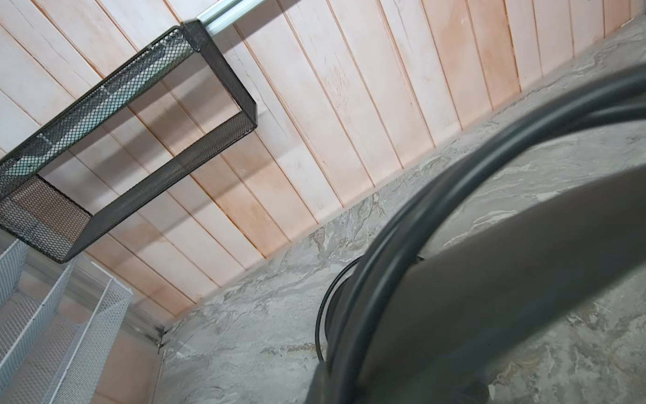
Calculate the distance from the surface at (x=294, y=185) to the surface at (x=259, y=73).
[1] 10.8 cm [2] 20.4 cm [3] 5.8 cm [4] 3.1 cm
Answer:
2
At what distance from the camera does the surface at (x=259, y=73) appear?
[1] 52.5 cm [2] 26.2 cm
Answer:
1
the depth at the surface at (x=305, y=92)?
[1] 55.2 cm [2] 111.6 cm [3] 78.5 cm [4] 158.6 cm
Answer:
1
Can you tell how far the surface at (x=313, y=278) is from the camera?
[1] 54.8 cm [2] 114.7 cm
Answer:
1
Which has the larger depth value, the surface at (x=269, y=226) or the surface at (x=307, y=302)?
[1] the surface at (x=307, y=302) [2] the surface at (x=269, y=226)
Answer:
2
